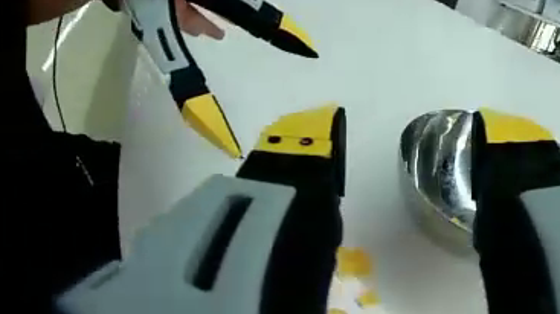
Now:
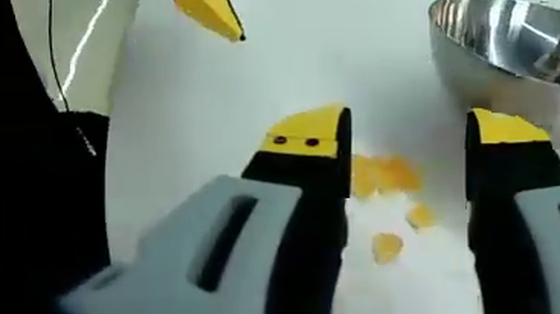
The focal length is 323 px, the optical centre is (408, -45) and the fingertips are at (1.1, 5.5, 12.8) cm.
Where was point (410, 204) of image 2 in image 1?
[361, 288]
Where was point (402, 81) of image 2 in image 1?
[376, 181]
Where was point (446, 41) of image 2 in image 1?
[411, 167]
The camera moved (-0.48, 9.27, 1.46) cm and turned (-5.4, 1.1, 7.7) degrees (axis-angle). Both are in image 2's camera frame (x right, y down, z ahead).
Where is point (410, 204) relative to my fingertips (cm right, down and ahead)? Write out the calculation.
Match in image 1: (361, 288)
Lens distortion: too large to triangulate
Estimated depth ≈ 14.5 cm
Right of the camera ≈ 0.1 cm
Down from the camera ≈ 14.4 cm
Offset = (right, down, depth) − fingertips = (0.1, 14.4, 14.5) − (1.1, 5.5, 12.8) = (-1.0, 8.9, 1.7) cm
If I closed now, would that point be between the fingertips? no
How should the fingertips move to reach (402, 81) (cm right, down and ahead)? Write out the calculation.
Match in image 1: (376, 181)
Lens distortion: too large to triangulate
Estimated depth ≈ 29.4 cm
Right of the camera ≈ -0.6 cm
Down from the camera ≈ 12.2 cm
Offset = (right, down, depth) − fingertips = (-0.6, 12.2, 29.4) − (1.1, 5.5, 12.8) = (-1.7, 6.7, 16.6) cm
If I closed now, would that point be between the fingertips? no
